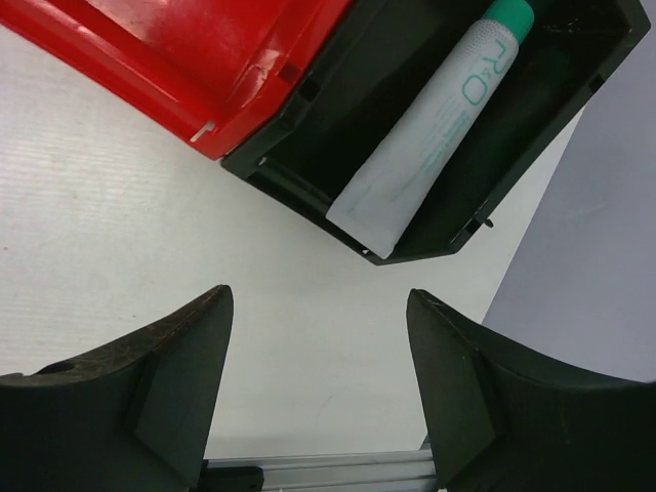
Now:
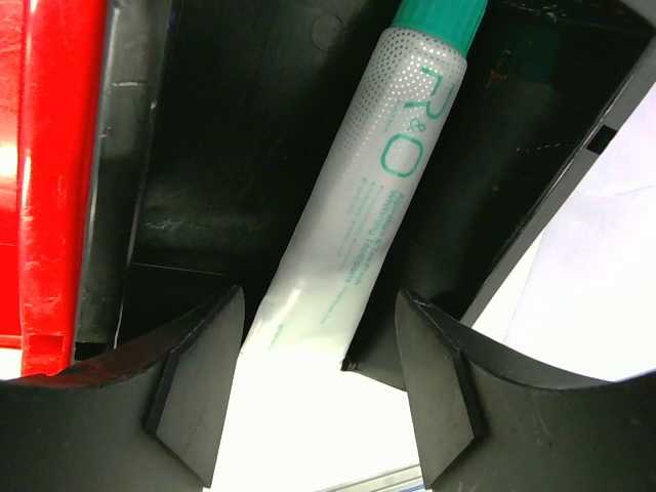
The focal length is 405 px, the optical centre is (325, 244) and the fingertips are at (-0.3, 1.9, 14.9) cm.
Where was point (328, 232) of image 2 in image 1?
[420, 125]
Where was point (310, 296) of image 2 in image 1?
[394, 171]
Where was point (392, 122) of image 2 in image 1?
[474, 66]
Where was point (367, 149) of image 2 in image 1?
[456, 77]
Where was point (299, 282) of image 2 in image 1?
[391, 157]
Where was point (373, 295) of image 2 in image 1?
[431, 191]
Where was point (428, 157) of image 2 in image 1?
[489, 97]
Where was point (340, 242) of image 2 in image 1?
[425, 136]
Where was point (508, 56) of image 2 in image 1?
[542, 51]
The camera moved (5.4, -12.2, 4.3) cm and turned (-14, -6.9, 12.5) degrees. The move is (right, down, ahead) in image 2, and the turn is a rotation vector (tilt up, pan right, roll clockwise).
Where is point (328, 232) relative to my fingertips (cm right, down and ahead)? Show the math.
In image 1: (420, 125)
Lens distortion: small
Corrected for the turn = (420, 125) rotated by (14, 6.9, -12.5) degrees = (443, -27)
Disparity in y = -27 - 232 = -259 px
Pixels from centre = -27 - 244 = -271 px
Depth = (focal length · move down - pixels from centre · move ahead) / disparity = (405 · (-12.2) - (-271) · 4.3) / (-259) = (-4941 - (-1165.3)) / (-259) = -3775.7 / (-259) = 14.6 cm
Right of the camera = (x - centre x) · depth / focal length = (328 - 325) · 14.6 / 405 = 0.1 cm
Down from the camera = (y - centre y) · depth / focal length = (232 - 244) · 14.6 / 405 = -0.4 cm
From the fingertips = (right, down, depth) - fingertips = (0.1, -0.4, 14.6) - (-0.3, 1.9, 14.9) = (0.4, -2.3, -0.3) cm
If I closed now, would that point be between the fingertips? no
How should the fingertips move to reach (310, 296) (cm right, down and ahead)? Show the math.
In image 1: (394, 171)
Lens distortion: small
Corrected for the turn = (394, 171) rotated by (14, 6.9, -12.5) degrees = (422, 38)
Disparity in y = 38 - 296 = -258 px
Pixels from centre = 38 - 244 = -206 px
Depth = (focal length · move down - pixels from centre · move ahead) / disparity = (405 · (-12.2) - (-206) · 4.3) / (-258) = (-4941 - (-885.8)) / (-258) = -4055.2 / (-258) = 15.7 cm
Right of the camera = (x - centre x) · depth / focal length = (310 - 325) · 15.7 / 405 = -0.6 cm
Down from the camera = (y - centre y) · depth / focal length = (296 - 244) · 15.7 / 405 = 2.0 cm
From the fingertips = (right, down, depth) - fingertips = (-0.6, 2.0, 15.7) - (-0.3, 1.9, 14.9) = (-0.3, 0.1, 0.8) cm
If I closed now, would that point be between the fingertips? yes
